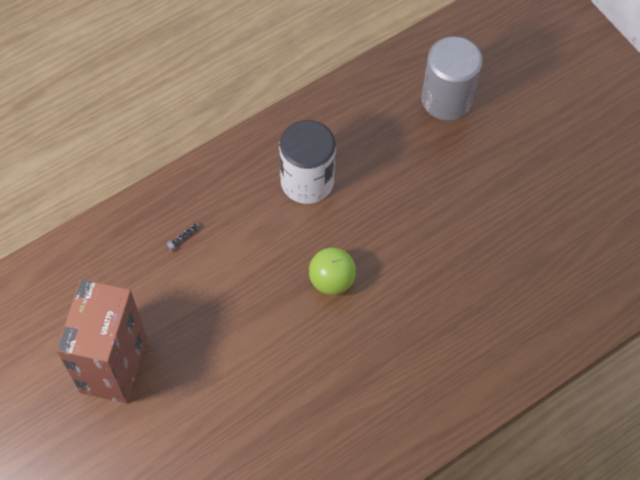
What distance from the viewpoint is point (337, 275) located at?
5.026 feet

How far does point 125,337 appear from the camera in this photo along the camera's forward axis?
1.425 m

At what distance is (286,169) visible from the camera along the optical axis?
61.68 inches

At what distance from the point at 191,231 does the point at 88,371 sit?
10.75 inches

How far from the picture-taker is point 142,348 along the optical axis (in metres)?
1.533

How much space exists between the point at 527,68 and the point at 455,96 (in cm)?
16.5

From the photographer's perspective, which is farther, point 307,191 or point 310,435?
point 307,191

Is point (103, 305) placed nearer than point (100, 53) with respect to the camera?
Yes

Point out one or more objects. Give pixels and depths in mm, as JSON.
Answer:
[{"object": "can", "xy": [451, 77], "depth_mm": 1596}]

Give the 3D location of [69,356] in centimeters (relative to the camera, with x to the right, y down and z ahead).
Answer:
(-29.3, 13.6, 137.6)

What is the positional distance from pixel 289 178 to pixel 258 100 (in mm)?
872

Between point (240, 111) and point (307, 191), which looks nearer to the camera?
point (307, 191)

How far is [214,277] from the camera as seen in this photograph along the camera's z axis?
1586 mm

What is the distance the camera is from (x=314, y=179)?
156.7 centimetres

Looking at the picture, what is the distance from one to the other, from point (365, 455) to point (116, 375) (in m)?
0.329

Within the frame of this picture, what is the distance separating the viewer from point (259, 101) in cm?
242.4

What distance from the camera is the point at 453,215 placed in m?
1.630

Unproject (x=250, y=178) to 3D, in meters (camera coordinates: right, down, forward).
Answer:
(-0.098, -0.086, 1.651)
